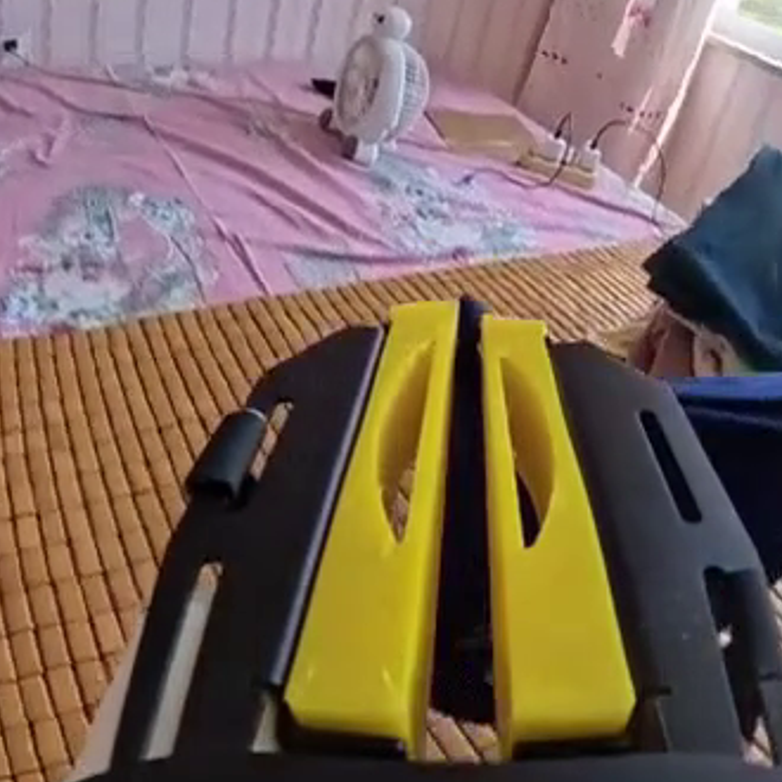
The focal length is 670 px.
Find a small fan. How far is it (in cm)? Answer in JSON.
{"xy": [382, 81], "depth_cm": 120.0}
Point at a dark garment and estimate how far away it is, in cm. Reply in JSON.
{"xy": [778, 261], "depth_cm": 74.6}
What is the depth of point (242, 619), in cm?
6.6
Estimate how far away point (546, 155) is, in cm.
146.2
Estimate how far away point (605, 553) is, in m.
0.08
